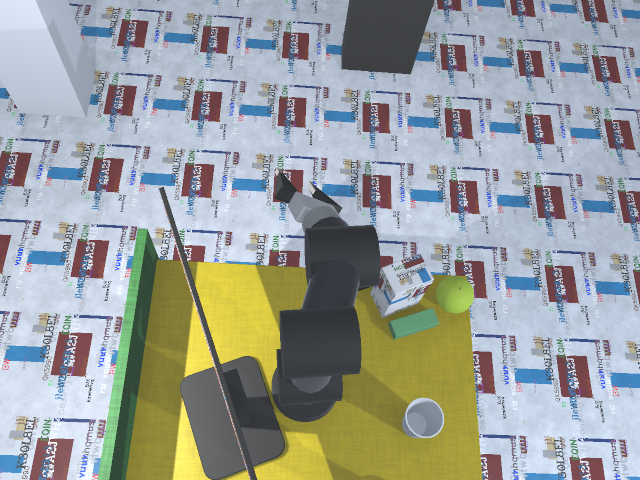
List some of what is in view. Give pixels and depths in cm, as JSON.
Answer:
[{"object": "box", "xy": [401, 285], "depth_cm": 130.0}, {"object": "monitor", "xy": [213, 407], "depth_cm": 131.5}]

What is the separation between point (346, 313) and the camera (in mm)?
988

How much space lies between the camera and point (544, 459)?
216.4 cm

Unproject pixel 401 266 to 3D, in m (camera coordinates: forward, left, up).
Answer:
(1.318, -0.169, -0.055)

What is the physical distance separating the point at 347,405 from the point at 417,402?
0.154 meters

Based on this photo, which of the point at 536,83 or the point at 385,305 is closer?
the point at 385,305

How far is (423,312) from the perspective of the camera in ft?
4.653

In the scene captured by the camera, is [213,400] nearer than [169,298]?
Yes

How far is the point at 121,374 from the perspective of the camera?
1200 millimetres

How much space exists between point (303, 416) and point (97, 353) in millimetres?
1155

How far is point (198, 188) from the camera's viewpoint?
2484mm

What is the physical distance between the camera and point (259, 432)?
130.2 cm

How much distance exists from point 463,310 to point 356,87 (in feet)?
5.165

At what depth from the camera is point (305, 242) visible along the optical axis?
44.59 inches

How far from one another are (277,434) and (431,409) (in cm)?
32.0

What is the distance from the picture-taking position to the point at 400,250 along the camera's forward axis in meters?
2.444

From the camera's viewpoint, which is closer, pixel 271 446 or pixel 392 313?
pixel 271 446

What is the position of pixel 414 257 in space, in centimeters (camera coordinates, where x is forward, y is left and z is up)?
(132.9, -19.8, -3.7)
